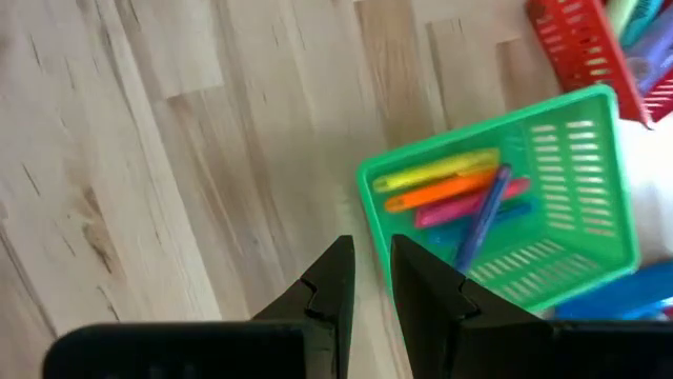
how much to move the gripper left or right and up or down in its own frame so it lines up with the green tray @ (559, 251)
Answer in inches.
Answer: Shift 5.4 inches right and 2.6 inches down.
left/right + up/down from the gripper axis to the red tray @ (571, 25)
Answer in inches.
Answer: Shift 5.0 inches right and 3.0 inches up.
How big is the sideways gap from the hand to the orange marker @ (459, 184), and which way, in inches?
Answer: That's 2.5 inches right.
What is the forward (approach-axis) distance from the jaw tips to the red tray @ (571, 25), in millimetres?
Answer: Approximately 130 millimetres.
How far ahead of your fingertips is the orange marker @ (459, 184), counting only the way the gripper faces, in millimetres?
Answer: 114 millimetres ahead.
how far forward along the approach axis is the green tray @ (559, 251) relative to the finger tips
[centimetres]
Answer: Approx. 10.8 centimetres.
